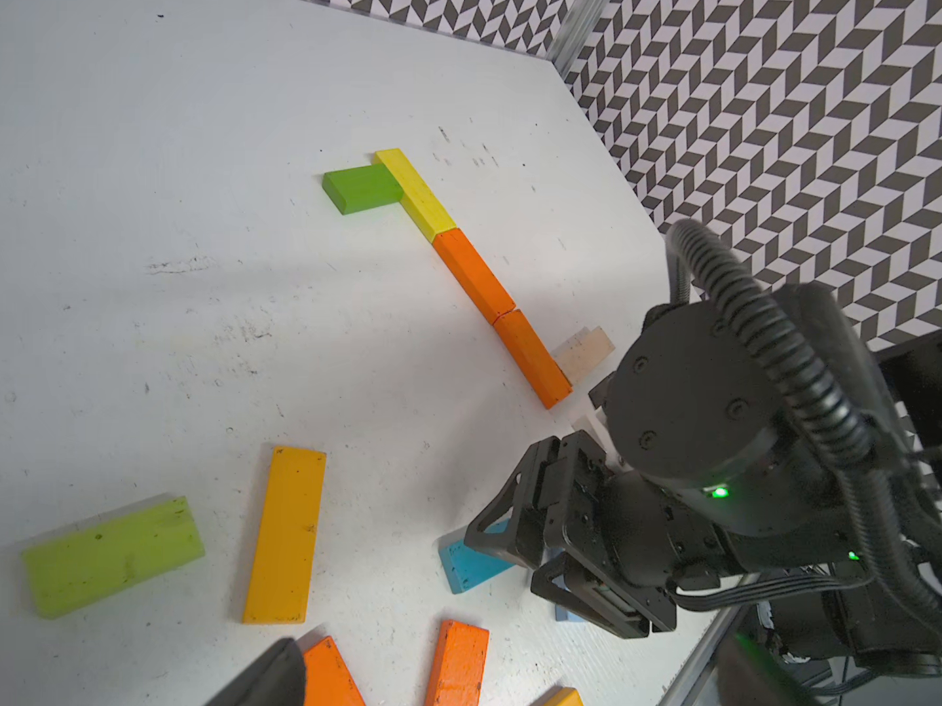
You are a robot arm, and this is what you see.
Query: Which sits further from the lens, the pale wooden block at (x=585, y=350) or the yellow block at (x=285, y=534)?
Result: pale wooden block
Query: The lime block at (x=112, y=555) — depth? Report lengths in cm. A rough figure will do. Just the number.
Result: 20
Query: width of the lime block at (x=112, y=555)? Report lengths in cm. A rough figure will do. Just the number.
Result: 3
